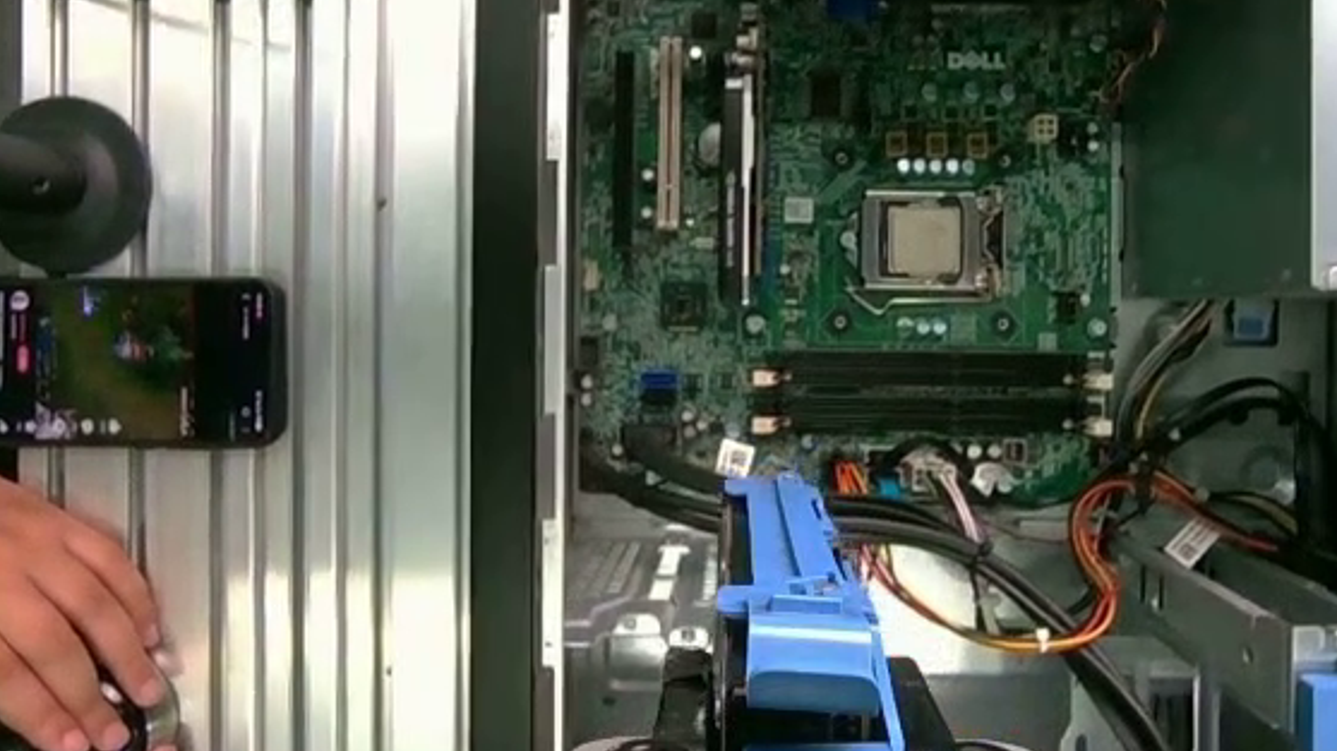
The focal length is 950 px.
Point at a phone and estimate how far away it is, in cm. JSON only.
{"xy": [78, 361], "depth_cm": 44.2}
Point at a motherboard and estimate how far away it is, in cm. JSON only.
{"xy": [846, 197], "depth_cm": 43.7}
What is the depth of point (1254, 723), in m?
0.314
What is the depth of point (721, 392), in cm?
43.6
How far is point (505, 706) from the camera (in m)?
0.279
